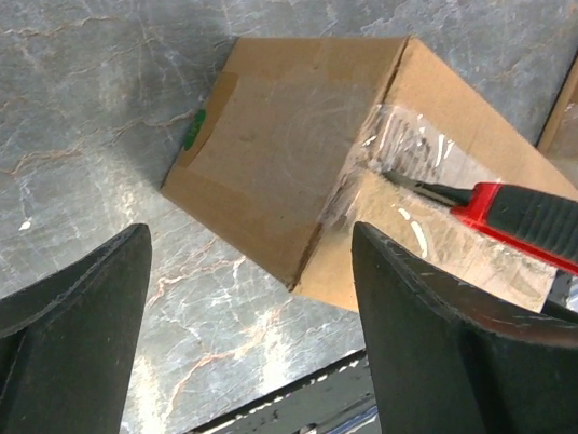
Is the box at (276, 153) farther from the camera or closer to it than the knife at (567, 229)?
farther
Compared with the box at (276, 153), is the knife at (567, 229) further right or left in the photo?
right
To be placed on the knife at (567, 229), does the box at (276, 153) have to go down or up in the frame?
down
